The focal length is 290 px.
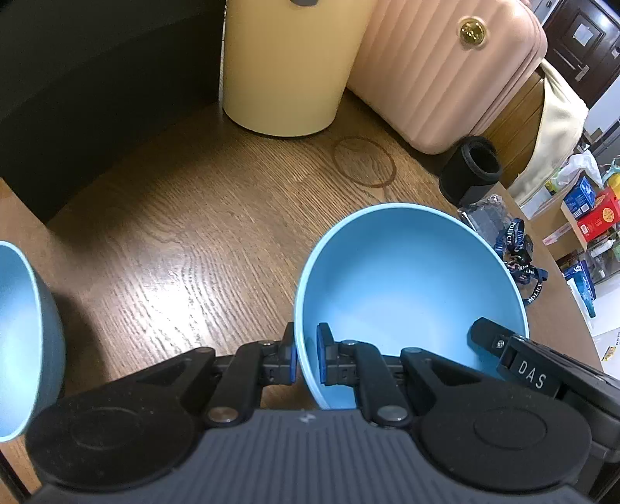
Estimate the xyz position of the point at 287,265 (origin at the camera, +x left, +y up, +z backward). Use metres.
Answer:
(0.017, -0.007, -0.243)

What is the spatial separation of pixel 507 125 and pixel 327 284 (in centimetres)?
49.0

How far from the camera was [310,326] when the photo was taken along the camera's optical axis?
15.4 centimetres

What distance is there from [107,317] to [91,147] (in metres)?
0.162

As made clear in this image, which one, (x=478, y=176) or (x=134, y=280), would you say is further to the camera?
(x=478, y=176)

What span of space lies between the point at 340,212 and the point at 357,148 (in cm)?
9.7

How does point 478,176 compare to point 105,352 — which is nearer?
point 105,352

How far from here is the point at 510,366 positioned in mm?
124

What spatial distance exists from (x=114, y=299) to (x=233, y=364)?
179 millimetres

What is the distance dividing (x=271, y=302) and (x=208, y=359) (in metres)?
0.141

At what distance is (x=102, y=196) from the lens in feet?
0.759

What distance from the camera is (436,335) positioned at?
19.8cm

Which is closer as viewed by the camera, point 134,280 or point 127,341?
point 127,341

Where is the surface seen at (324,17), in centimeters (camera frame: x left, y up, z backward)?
(-1.3, 19.1, -17.1)

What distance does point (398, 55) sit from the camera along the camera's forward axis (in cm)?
25.5

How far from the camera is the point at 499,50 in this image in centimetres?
16.7

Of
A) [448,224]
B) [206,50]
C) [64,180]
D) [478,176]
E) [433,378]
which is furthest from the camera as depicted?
[478,176]

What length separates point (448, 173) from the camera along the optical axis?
30.1cm

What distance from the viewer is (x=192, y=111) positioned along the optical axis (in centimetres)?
29.1

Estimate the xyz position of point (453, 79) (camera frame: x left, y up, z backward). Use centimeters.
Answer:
(-14.6, 17.9, -22.3)

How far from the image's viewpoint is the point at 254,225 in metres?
0.252

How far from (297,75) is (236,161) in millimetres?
105

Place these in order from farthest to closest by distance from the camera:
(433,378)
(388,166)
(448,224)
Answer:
(388,166), (448,224), (433,378)
